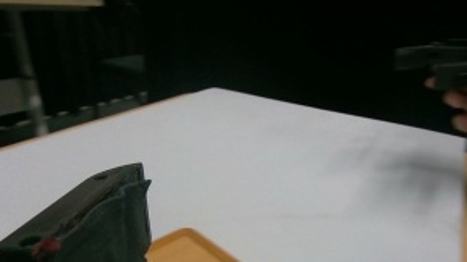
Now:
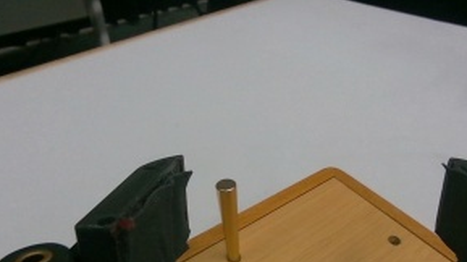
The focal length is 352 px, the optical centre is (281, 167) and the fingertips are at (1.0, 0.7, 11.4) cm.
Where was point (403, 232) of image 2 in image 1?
out of view
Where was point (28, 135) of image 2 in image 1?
out of view
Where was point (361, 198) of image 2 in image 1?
[202, 248]
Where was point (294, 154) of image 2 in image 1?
[170, 221]
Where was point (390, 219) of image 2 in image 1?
[219, 261]
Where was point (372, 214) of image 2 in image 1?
[206, 258]
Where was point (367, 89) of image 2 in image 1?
[247, 167]
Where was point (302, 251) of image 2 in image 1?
out of view
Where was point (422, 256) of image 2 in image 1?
out of view
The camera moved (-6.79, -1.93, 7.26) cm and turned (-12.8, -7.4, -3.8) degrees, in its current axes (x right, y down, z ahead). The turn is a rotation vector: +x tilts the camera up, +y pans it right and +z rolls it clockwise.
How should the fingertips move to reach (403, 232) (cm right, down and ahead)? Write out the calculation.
In image 1: out of view, so can't triangulate
Depth by eye ≈ 17.3 cm
Right of the camera = (x - centre x) × depth / focal length = (403 - 281) × 17.3 / 352 = 6.0 cm
Down from the camera = (y - centre y) × depth / focal length = (232 - 167) × 17.3 / 352 = 3.2 cm
Offset = (right, down, depth) - fingertips = (6.0, 3.2, 17.3) - (1.0, 0.7, 11.4) = (5.0, 2.5, 5.9) cm
Is that point where the fingertips would close? no
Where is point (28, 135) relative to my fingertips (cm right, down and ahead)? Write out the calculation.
In image 1: out of view, so can't triangulate
Depth by eye ≈ 25.0 cm
Right of the camera ≈ -18.2 cm
Down from the camera ≈ -2.3 cm
Offset = (right, down, depth) - fingertips = (-18.2, -2.3, 25.0) - (1.0, 0.7, 11.4) = (-19.2, -3.0, 13.6) cm
Is that point where the fingertips would close? no
